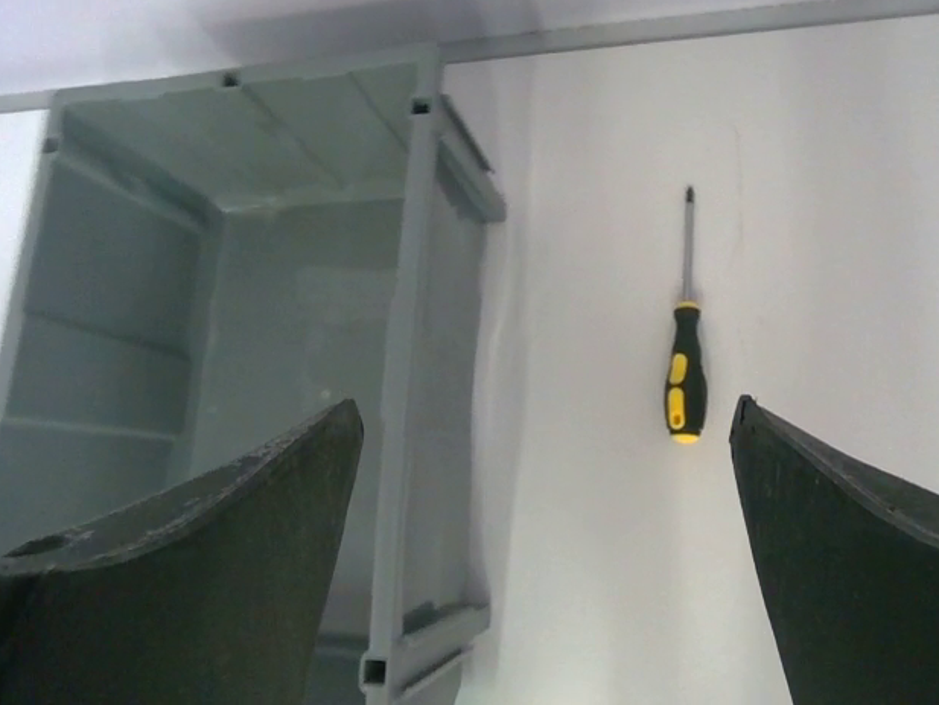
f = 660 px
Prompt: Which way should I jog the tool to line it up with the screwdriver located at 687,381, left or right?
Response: right

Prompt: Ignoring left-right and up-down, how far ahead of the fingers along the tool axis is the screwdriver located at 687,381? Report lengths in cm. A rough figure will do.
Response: 19

